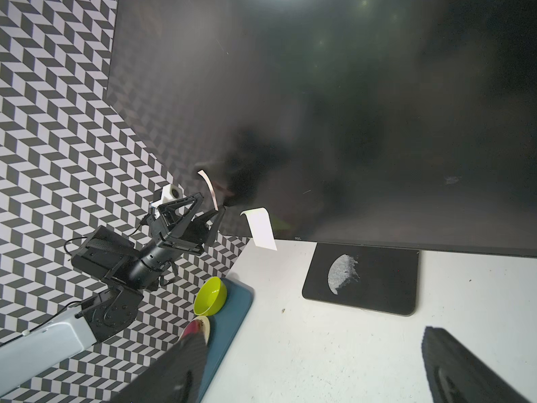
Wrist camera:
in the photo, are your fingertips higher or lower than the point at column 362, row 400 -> Higher.
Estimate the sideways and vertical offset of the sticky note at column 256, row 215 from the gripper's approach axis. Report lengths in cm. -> 5.9 centimeters left and 9.3 centimeters down.
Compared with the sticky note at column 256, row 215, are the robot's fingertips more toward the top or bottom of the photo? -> Bottom.
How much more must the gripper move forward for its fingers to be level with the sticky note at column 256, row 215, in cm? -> 26.7 centimeters.
